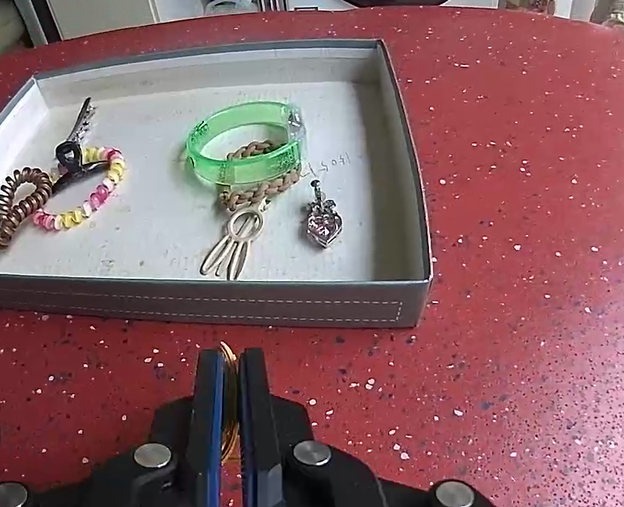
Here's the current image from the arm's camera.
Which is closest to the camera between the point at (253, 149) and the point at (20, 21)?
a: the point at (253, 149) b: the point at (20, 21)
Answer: a
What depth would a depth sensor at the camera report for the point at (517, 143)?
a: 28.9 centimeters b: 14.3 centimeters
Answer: a
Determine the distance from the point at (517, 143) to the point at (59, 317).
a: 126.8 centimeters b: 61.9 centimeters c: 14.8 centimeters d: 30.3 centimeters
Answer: d
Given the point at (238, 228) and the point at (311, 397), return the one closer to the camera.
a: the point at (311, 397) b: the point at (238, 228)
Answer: a
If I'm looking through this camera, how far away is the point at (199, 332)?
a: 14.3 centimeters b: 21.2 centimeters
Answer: b
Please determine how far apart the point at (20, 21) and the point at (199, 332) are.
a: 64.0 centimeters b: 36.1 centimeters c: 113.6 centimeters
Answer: c
